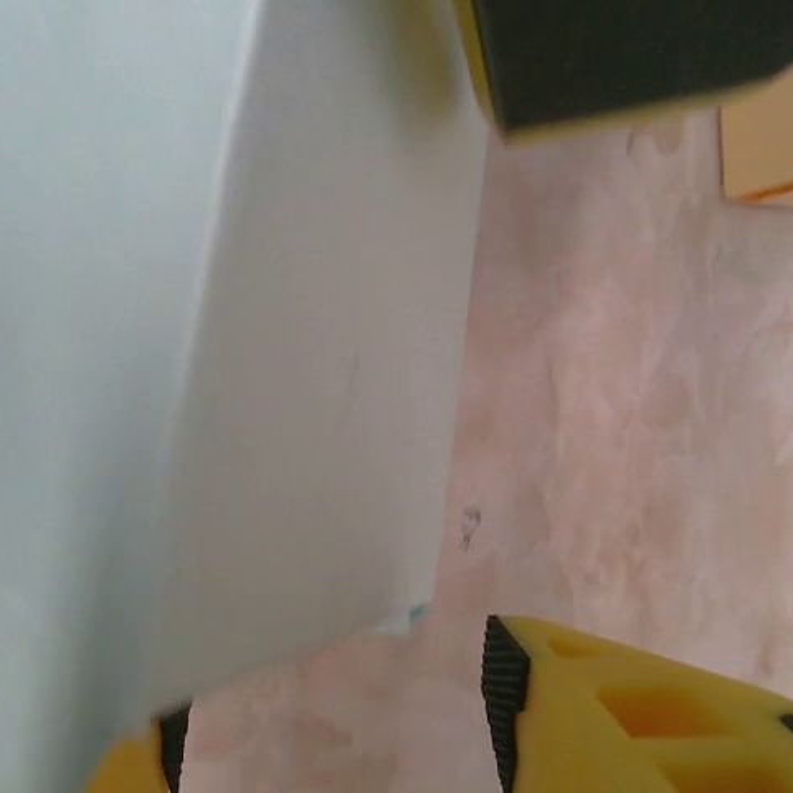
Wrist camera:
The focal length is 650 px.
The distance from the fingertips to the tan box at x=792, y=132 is two hundred thirty millimetres.
